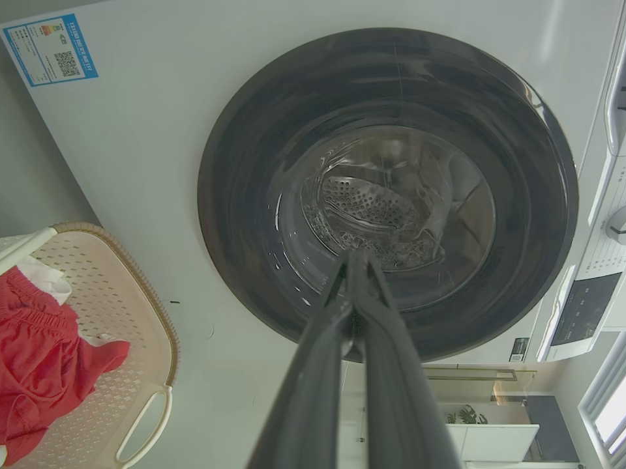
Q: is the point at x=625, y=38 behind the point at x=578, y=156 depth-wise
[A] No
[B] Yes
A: A
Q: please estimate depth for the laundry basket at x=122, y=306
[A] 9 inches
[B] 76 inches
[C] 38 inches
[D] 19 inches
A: D
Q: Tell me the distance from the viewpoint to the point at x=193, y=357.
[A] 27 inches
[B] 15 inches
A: A
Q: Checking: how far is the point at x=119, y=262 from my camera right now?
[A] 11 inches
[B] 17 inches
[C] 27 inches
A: B
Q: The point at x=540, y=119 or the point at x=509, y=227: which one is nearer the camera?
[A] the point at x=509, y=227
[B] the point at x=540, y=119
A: B
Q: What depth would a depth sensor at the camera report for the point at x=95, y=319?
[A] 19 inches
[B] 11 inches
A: A
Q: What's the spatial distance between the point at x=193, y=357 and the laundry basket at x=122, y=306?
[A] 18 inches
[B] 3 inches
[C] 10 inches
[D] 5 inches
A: C
